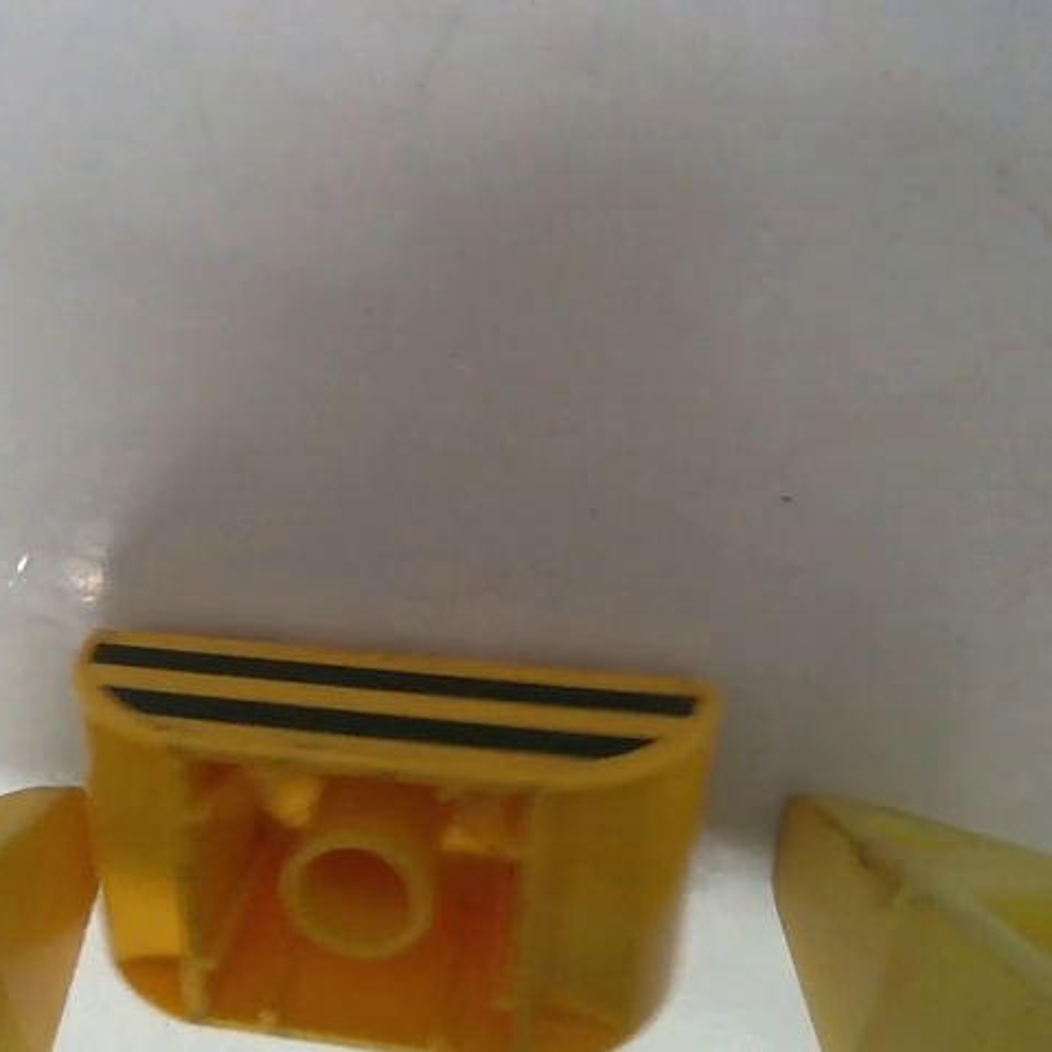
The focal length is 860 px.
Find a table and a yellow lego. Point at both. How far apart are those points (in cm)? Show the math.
Table: at (386, 264), depth ≈ 8.0 cm
Yellow lego: at (386, 844), depth ≈ 7.4 cm
Gap across the image ≈ 5.2 cm
Depth gap = 8.0 − 7.4 = 0.6 cm
Straight-line distance = √(gap across the image² + depth gap²) = √(5.2² + 0.6²) = 5.2 cm
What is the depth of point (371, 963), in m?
0.082
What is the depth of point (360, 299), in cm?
8.1
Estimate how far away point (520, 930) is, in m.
0.072
